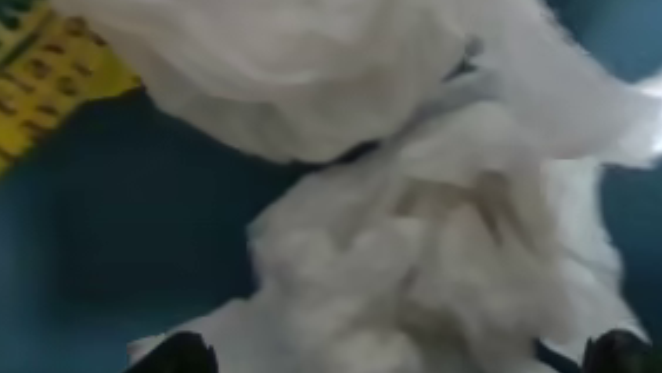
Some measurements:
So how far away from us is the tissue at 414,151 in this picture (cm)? Close to 10.5 cm.
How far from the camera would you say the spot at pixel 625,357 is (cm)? It's 8.4 cm away.
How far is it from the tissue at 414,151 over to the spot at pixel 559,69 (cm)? Around 2.5 cm.
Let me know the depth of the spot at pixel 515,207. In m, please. About 0.104 m from the camera.
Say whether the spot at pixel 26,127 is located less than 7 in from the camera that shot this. yes
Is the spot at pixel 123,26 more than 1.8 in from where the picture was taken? yes
